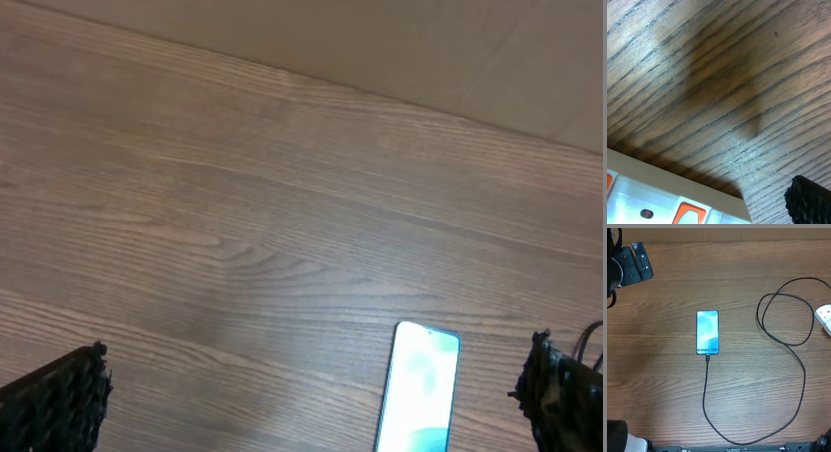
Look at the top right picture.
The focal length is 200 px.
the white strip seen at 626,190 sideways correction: left by 1.3 in
